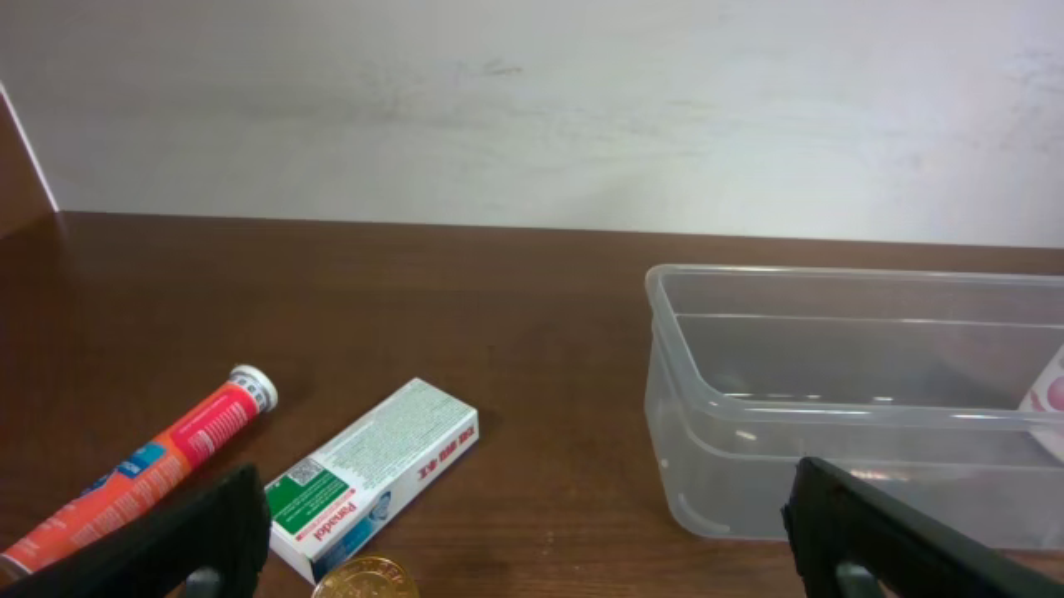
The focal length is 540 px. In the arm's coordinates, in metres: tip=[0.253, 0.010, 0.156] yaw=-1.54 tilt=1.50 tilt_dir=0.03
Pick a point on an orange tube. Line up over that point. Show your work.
Orange tube: at (130, 489)
Where the gripper would land: below the image
Offset right in the image ≈ -0.196 m
Offset up in the image ≈ 0.118 m
Image right, in the arm's axes = (cos(yaw), sin(yaw)) = (cos(-1.54), sin(-1.54)) = (0.031, -1.000)
Image up, in the arm's axes = (-sin(yaw), cos(yaw)) = (1.000, 0.031)
Move = offset right × image right + offset up × image up = -0.196 × (0.031, -1.000) + 0.118 × (1.000, 0.031) = (0.112, 0.200) m
New position = tip + move = (0.253, 0.010) + (0.112, 0.200) = (0.365, 0.210) m
Distance to move = √(0.112² + 0.200²) = 0.229 m
Lined up before moving (within 0.02 m)? 0.229 ≥ 0.02, so no
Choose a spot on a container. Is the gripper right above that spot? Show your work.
Container: at (866, 367)
Where the gripper would land: below the image
Offset right in the image ≈ 0.231 m
Offset up in the image ≈ 0.227 m
Image right, in the arm's axes = (cos(yaw), sin(yaw)) = (cos(-1.54), sin(-1.54)) = (0.031, -1.000)
Image up, in the arm's axes = (-sin(yaw), cos(yaw)) = (1.000, 0.031)
Move = offset right × image right + offset up × image up = 0.231 × (0.031, -1.000) + 0.227 × (1.000, 0.031) = (0.234, -0.224) m
New position = tip + move = (0.253, 0.010) + (0.234, -0.224) = (0.487, -0.214) m
Distance to move = √(0.234² + (-0.224)²) = 0.324 m
Lined up (within 0.02 m)? 0.324 ≥ 0.02, so no
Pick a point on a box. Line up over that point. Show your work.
Box: at (341, 492)
Where the gripper would land: below the image
Offset right in the image ≈ -0.089 m
Offset up in the image ≈ 0.118 m
Image right, in the arm's axes = (cos(yaw), sin(yaw)) = (cos(-1.54), sin(-1.54)) = (0.031, -1.000)
Image up, in the arm's axes = (-sin(yaw), cos(yaw)) = (1.000, 0.031)
Move = offset right × image right + offset up × image up = -0.089 × (0.031, -1.000) + 0.118 × (1.000, 0.031) = (0.115, 0.093) m
New position = tip + move = (0.253, 0.010) + (0.115, 0.093) = (0.368, 0.103) m
Distance to move = √(0.115² + 0.093²) = 0.148 m
Lined up before moving (within 0.02 m)? 0.148 ≥ 0.02, so no
